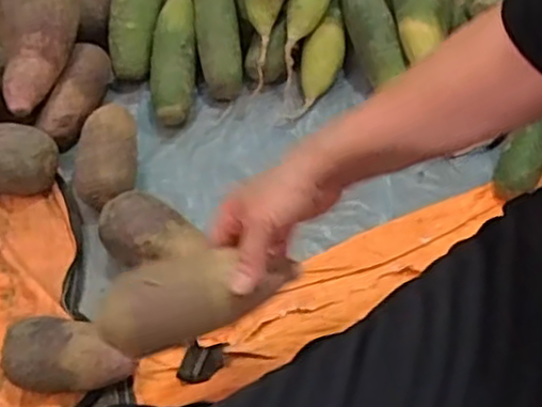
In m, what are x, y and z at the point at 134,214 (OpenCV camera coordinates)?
(-0.145, 0.011, 0.776)

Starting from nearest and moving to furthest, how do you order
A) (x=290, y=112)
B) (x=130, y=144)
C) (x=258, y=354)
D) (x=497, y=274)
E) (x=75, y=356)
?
(x=497, y=274), (x=75, y=356), (x=258, y=354), (x=130, y=144), (x=290, y=112)

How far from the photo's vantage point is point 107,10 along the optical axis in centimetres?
95.5

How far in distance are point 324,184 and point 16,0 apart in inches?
21.11

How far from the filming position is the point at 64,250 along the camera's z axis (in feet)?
2.723

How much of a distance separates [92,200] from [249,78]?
27.9 cm

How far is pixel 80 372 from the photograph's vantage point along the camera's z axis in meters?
0.699

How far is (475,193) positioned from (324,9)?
0.981 feet

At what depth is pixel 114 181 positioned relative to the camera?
81.3 cm

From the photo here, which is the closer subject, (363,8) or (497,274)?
(497,274)

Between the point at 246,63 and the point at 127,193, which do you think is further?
the point at 246,63

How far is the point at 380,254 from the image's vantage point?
2.713 ft

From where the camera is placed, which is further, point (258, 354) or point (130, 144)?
point (130, 144)

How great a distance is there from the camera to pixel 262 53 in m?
0.928

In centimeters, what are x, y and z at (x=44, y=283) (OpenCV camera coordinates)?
(-25.3, 8.9, 81.0)

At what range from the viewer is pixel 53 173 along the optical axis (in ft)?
2.798

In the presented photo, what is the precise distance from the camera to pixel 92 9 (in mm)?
934

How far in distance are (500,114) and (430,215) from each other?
0.373 metres

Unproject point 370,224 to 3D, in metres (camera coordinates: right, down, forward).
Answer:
(0.117, 0.025, 0.861)

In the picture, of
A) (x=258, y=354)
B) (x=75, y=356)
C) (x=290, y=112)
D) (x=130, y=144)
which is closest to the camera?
(x=75, y=356)

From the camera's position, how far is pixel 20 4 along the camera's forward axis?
2.832 ft

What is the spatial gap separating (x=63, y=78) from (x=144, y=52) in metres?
0.118

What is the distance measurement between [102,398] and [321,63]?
0.500m
